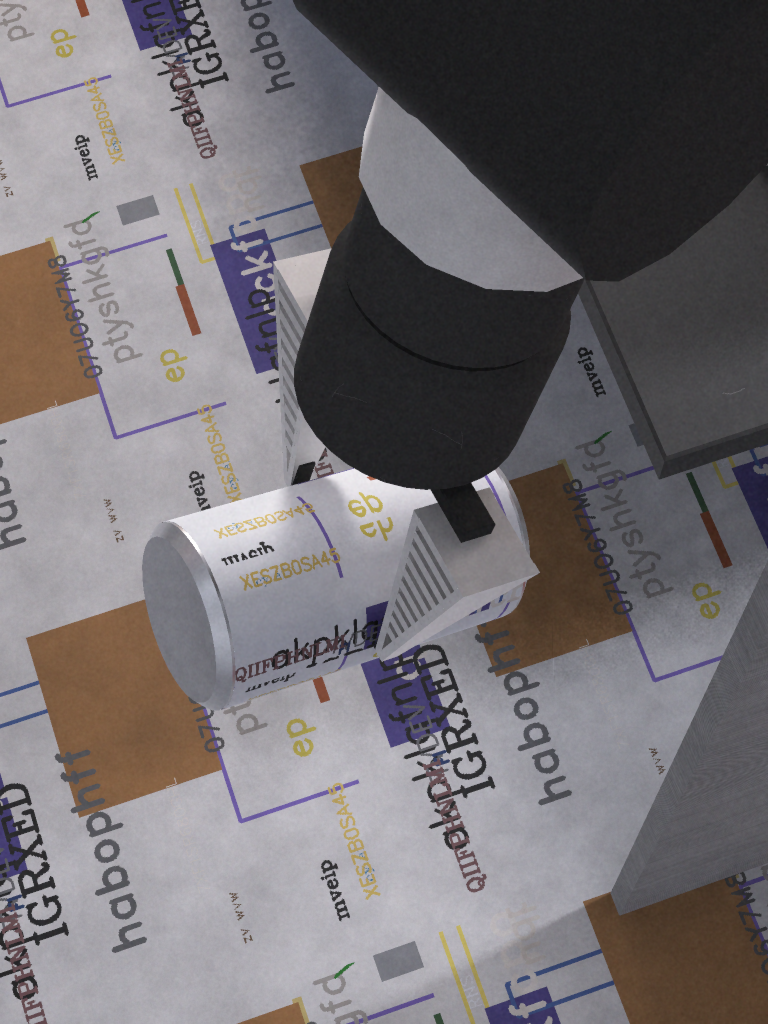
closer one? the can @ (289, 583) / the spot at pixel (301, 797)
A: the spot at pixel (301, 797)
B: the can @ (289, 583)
B
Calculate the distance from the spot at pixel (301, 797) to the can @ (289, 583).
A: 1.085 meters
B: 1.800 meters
A
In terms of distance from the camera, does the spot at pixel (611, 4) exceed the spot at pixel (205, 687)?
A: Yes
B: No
B
